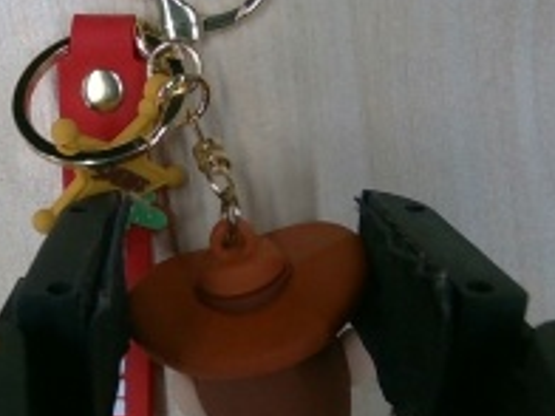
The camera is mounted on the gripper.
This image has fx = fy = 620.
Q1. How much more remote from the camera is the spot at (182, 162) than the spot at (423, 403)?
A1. Just about 4 centimeters.

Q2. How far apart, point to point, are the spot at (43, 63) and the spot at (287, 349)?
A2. Around 6 centimeters, point to point.

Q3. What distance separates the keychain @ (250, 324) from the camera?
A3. It's roughly 8 centimeters from the lens.

